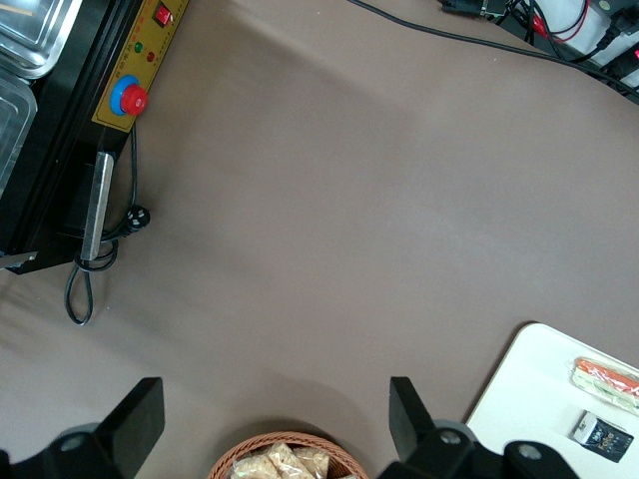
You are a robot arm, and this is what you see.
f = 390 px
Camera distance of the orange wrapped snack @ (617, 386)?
The camera's distance to the orange wrapped snack @ (617, 386) comes out to 59.5 cm.
